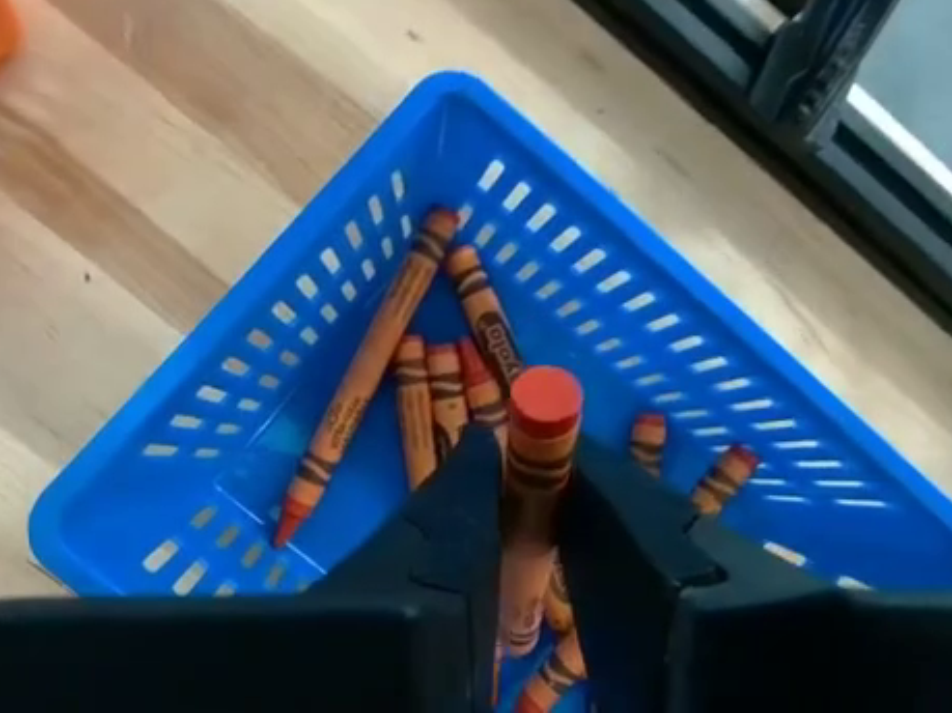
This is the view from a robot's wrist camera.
Is the blue basket at (154, 517) less than 5.9 in away from the gripper tips or not?
A. No
B. Yes
B
How far is the orange crayon at (482, 305) from my fingertips?
A. 5 in
B. 8 in
C. 3 in
D. 14 in
C
